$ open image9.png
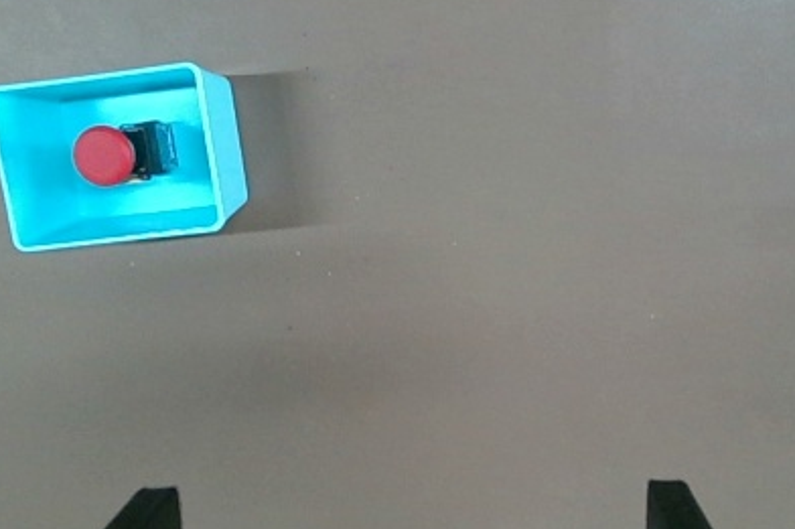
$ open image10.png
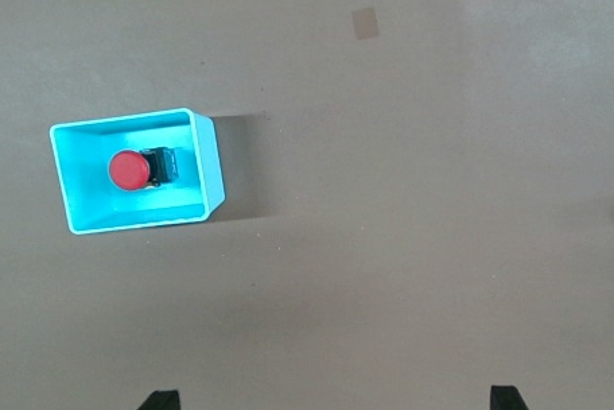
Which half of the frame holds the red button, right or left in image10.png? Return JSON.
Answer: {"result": "left"}
